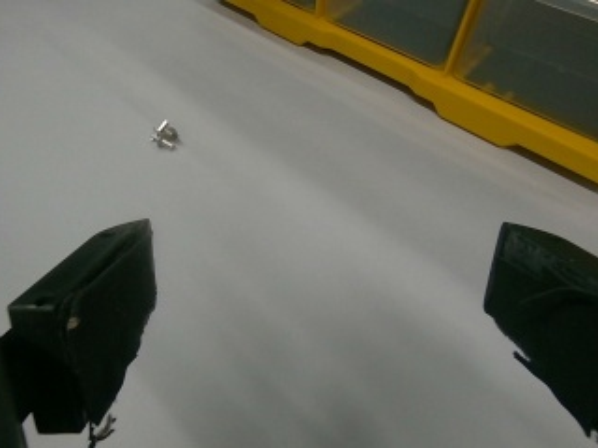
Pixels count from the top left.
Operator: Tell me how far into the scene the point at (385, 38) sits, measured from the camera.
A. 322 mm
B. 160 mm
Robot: A. 322 mm
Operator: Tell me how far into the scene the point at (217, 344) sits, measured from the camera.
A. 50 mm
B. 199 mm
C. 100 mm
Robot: B. 199 mm
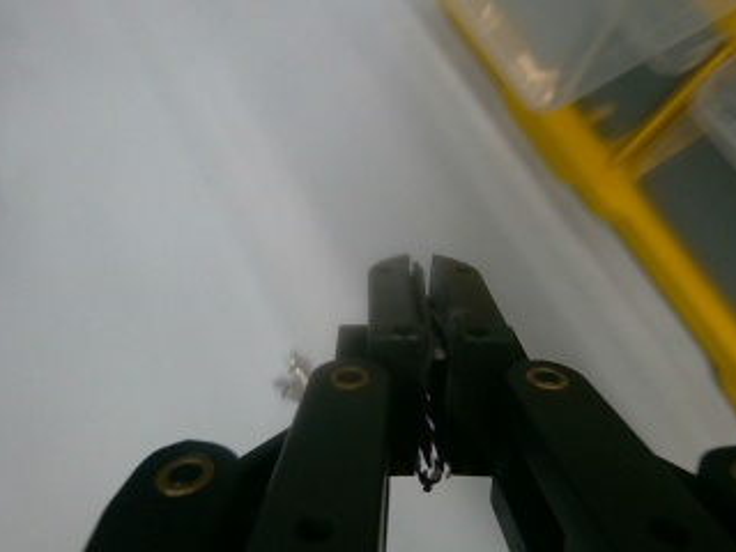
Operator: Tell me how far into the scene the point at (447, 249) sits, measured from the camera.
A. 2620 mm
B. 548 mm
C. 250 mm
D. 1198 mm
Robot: C. 250 mm
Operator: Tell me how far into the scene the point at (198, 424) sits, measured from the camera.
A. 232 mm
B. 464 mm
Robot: A. 232 mm
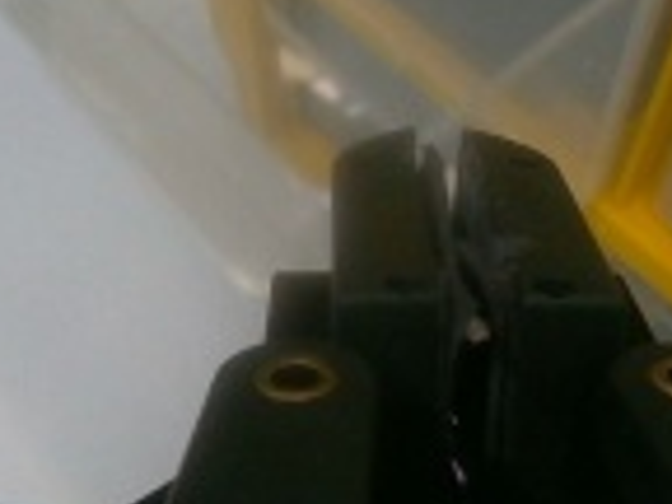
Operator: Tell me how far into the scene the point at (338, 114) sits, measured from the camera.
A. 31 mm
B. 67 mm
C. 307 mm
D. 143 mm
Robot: C. 307 mm
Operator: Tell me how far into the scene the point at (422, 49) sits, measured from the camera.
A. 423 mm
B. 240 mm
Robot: B. 240 mm
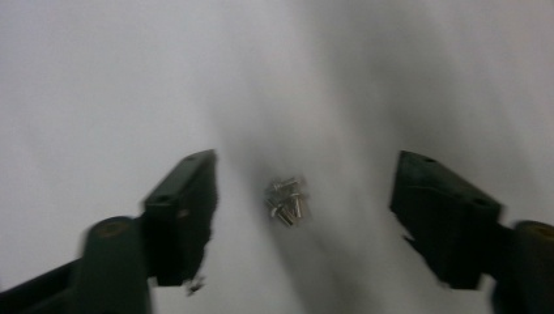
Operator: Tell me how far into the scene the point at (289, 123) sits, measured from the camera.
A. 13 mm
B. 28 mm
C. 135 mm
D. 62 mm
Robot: C. 135 mm
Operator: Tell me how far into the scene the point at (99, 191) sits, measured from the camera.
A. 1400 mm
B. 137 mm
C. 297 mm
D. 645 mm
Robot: B. 137 mm
